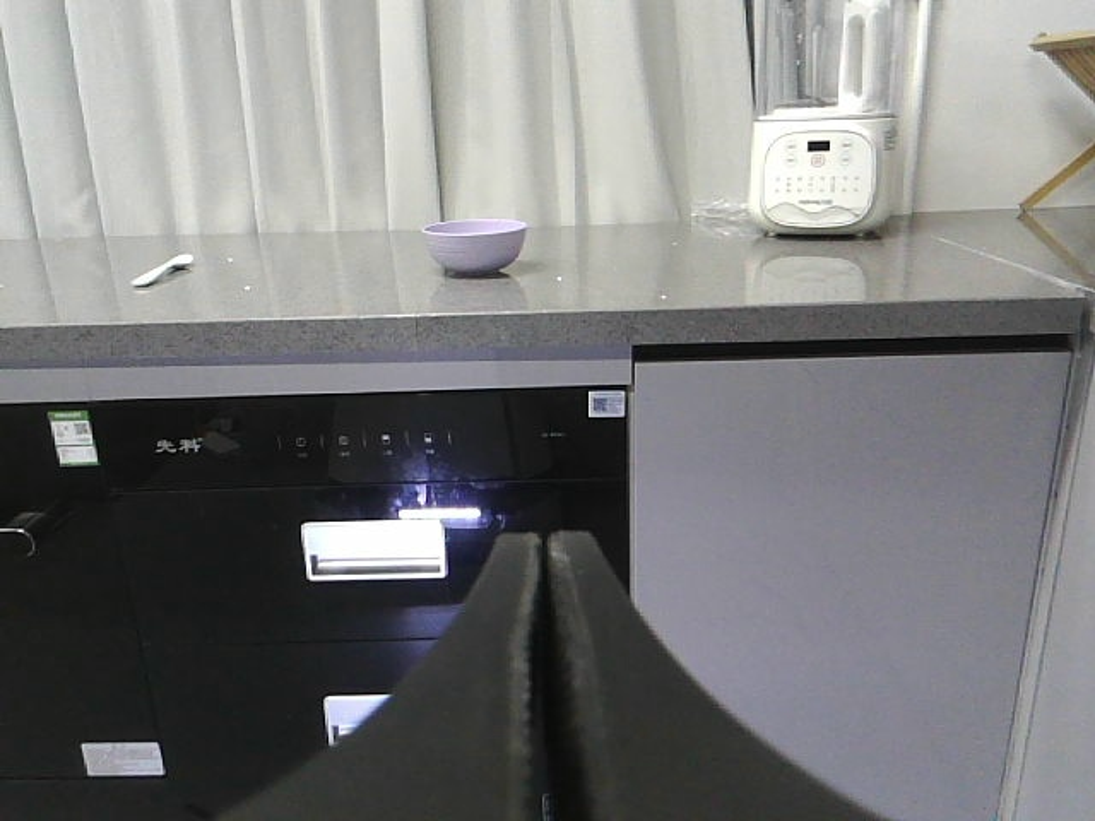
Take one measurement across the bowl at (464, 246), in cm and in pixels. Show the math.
Physical span ≈ 11.2 cm
Edge pixels: (428, 246), (520, 246)
Apparent span = 520 - 428 = 92 px
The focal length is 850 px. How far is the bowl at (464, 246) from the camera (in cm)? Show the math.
Distance = focal length * physical span / apparent span = 850 * 11.2 / 92 = 103.5 cm
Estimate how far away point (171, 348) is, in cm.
89.0
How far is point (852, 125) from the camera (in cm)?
114.5
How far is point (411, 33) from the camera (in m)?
1.37
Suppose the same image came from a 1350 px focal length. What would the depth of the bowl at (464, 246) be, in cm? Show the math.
Distance = focal length * physical span / apparent span = 1350 * 11.2 / 92 = 164.3 cm
